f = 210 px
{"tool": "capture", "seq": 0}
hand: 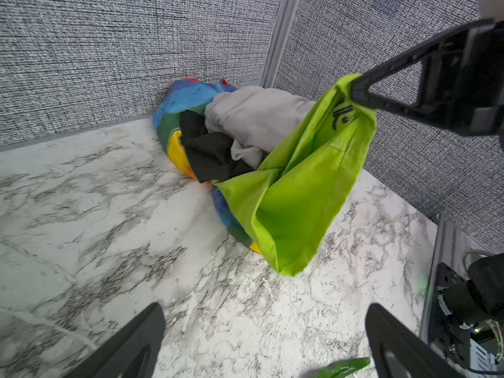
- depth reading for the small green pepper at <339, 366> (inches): 11.5
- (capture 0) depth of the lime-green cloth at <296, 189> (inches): 9.6
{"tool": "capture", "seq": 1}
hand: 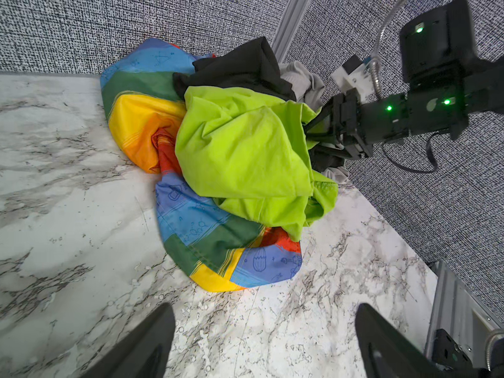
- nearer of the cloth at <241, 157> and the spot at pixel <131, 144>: cloth at <241, 157>
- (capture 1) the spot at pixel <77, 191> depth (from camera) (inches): 11.0
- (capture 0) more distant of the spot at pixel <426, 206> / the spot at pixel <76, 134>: spot at pixel <426, 206>
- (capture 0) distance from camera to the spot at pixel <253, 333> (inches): 11.8
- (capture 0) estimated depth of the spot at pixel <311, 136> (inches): 9.1
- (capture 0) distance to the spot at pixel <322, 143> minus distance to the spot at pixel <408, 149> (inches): -15.2
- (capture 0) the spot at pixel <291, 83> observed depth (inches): 30.7
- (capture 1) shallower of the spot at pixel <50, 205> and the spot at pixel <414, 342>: spot at pixel <50, 205>
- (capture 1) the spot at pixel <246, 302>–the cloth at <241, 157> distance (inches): 7.0
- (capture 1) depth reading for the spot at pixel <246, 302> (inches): 10.9
